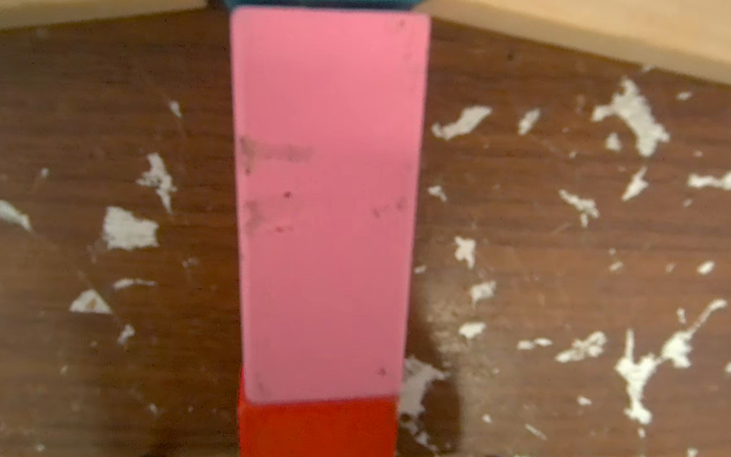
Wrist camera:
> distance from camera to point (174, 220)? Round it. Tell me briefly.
Estimated at 3 in.
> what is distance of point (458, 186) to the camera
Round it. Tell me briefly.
Around 3 in.
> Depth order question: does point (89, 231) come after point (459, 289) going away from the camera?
No
